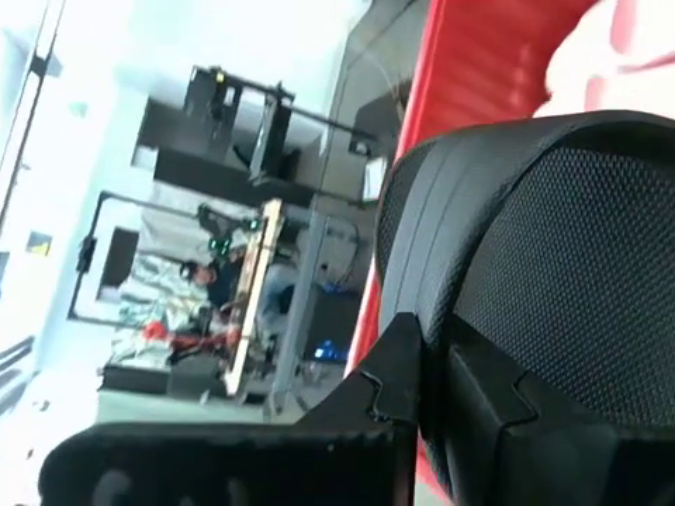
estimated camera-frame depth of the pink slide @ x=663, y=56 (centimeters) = 42.8
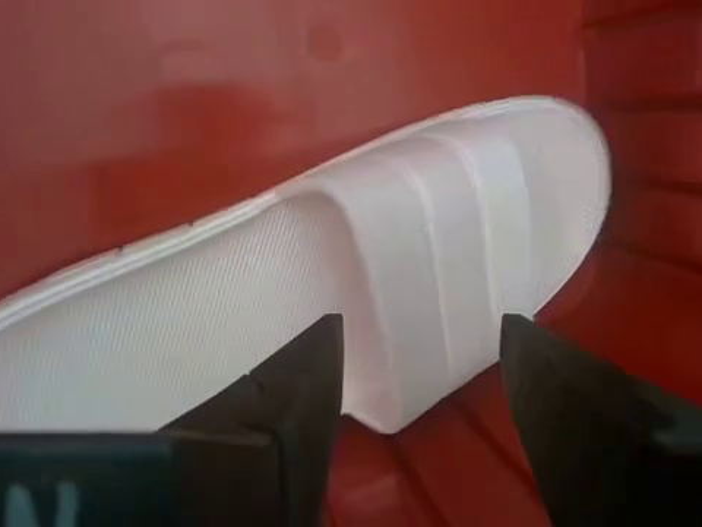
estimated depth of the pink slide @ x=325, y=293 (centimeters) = 16.6
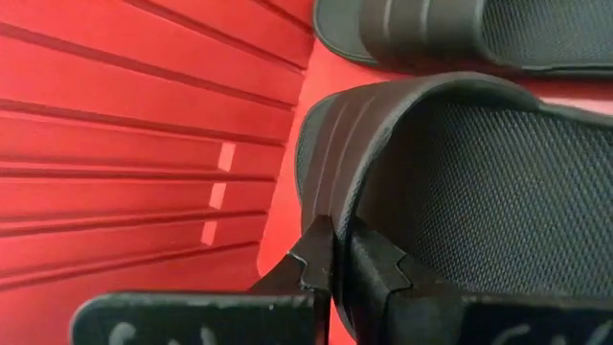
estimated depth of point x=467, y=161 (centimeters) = 12.9
